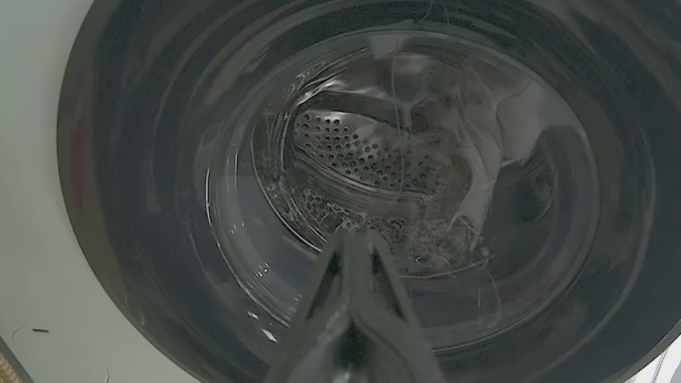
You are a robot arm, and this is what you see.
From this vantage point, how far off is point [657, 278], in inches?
The camera is 13.5 inches from point [657, 278].

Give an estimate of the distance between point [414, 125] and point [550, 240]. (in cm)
Just about 14.2 centimeters.

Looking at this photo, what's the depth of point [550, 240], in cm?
Estimated at 39.0 centimeters.

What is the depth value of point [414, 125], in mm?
It's about 391 millimeters away.

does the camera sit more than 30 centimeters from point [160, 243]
yes

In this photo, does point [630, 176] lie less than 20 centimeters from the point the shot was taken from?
no

